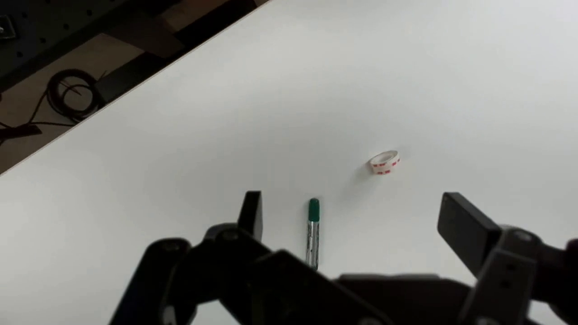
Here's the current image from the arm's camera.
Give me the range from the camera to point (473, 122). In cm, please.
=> 52.4cm.
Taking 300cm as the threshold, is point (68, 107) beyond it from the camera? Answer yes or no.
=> No
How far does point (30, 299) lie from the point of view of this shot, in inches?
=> 19.2in, roughly.
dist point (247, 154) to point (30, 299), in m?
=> Around 0.384m, point to point.
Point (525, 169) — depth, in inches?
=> Estimated at 21.6in.
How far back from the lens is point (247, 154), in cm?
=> It's roughly 48.6cm from the lens.
